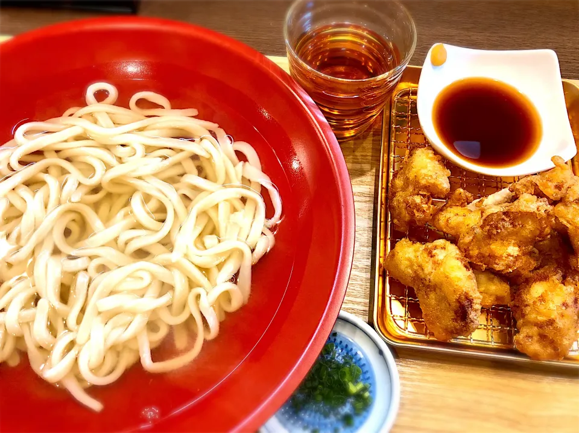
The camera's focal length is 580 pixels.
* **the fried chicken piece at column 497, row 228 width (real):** 4.2 cm
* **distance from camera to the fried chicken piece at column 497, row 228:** 30.4 cm
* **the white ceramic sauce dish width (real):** 9.7 cm
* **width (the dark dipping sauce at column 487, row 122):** 6.8 cm
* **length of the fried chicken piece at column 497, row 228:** 6.0 cm
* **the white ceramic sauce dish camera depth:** 36.8 cm
